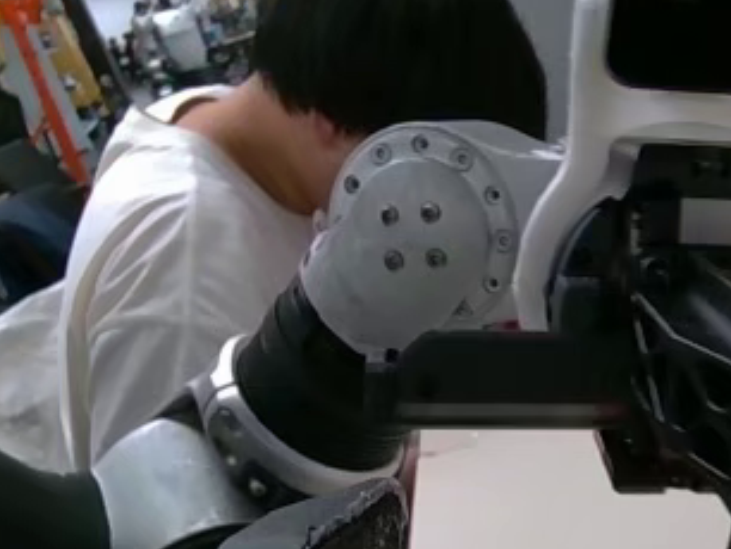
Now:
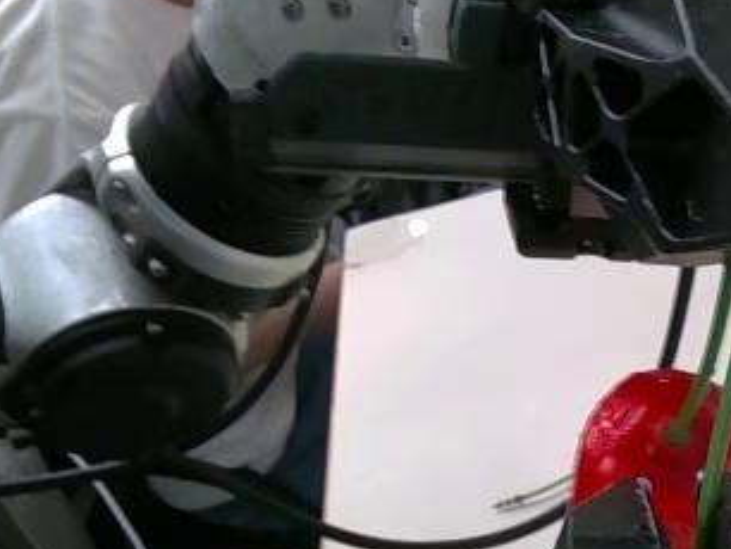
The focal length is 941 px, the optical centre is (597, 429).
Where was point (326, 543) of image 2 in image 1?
out of view
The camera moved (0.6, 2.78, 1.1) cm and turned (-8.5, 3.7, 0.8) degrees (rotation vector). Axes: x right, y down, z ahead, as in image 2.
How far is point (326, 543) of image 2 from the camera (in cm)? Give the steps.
Match in image 1: out of view, so can't triangulate
Estimated depth ≈ 42.6 cm
